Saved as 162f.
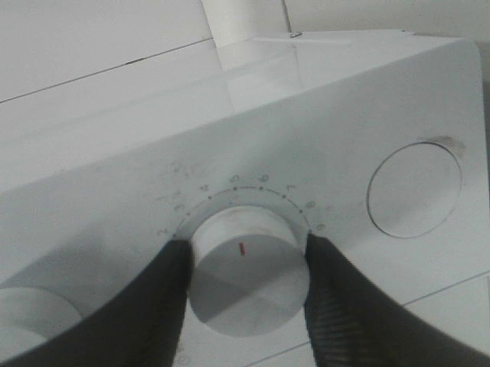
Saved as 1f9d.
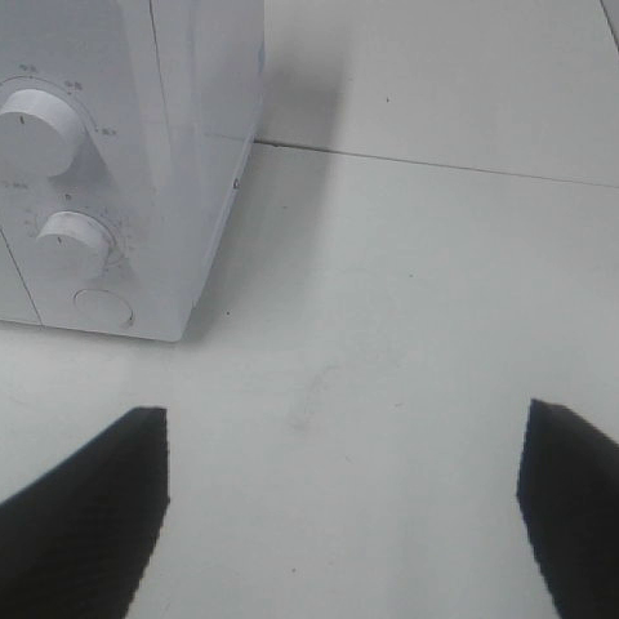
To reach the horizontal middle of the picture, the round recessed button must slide right.
